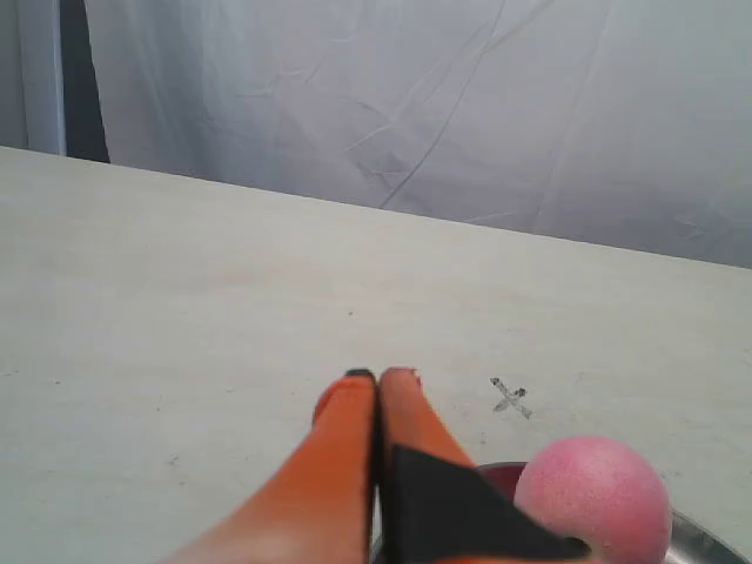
Input: How far should I advance the hand so its fingertips are level with the apple in mm? Answer in a sentence.
Output: The approach-axis offset between the TCP and the apple is 118 mm.
Input: Please say if the apple is on the left or right of the tool. Answer in a sentence.
Output: To line up with the apple, the gripper must shift right.
